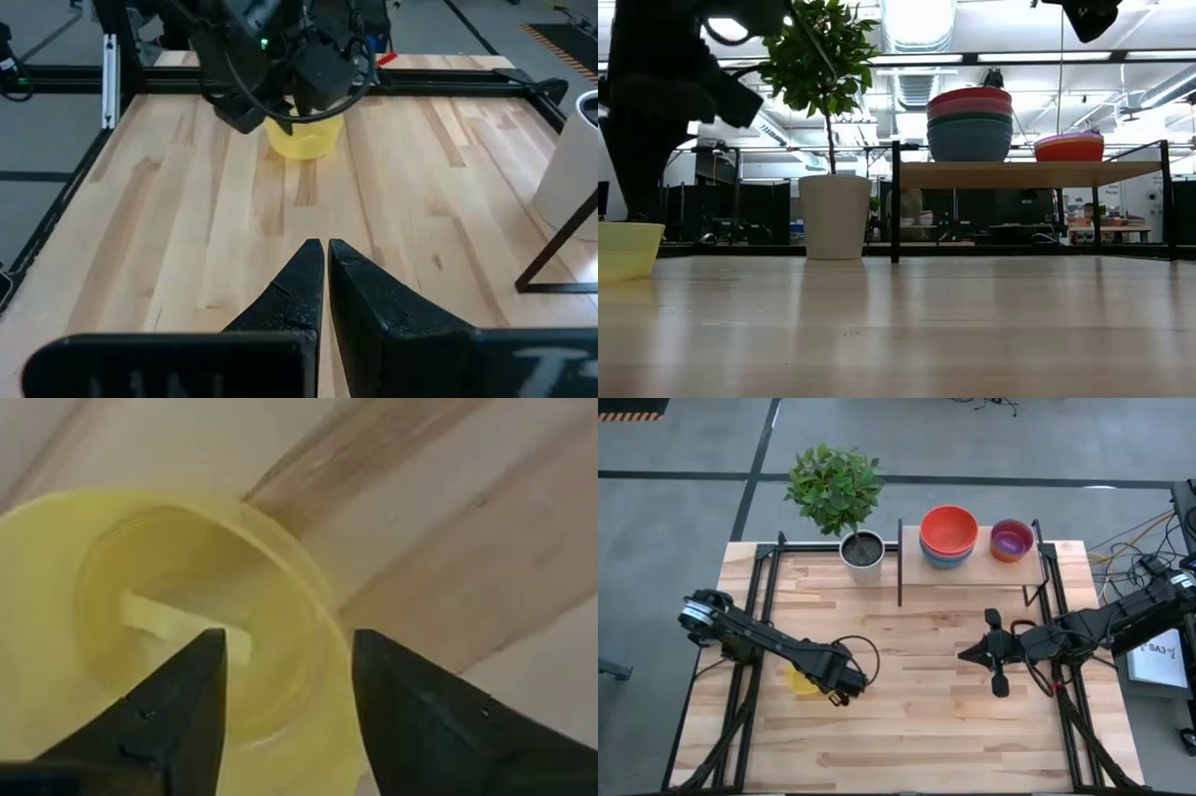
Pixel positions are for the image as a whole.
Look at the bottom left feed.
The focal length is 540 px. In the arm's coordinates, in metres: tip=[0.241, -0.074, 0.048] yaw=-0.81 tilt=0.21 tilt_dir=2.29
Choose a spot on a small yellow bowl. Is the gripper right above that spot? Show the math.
Small yellow bowl: pixel (138, 636)
Going straight down, the gripper lands at: (315, 556)
Error right in the picture ≈ -0.057 m
Error up in the picture ≈ -0.031 m
Picture right, in the arm's axes = (cos(yaw), sin(yaw)) = (cos(-0.81), sin(-0.81)) = (0.689, -0.724)
Picture up, in the arm's axes = (-sin(yaw), cos(yaw)) = (0.724, 0.689)
Move = error right * picture right + error up * picture up = -0.057 * (0.689, -0.724) + (-0.031) * (0.724, 0.689) = (-0.062, 0.020) m
New position = tip + move = (0.241, -0.074) + (-0.062, 0.020) = (0.179, -0.054) m
Distance to move = sqrt((-0.062)^2 + 0.020^2) = 0.065 m
Lined up (within 0.02 m)? 0.065 >= 0.02, so no
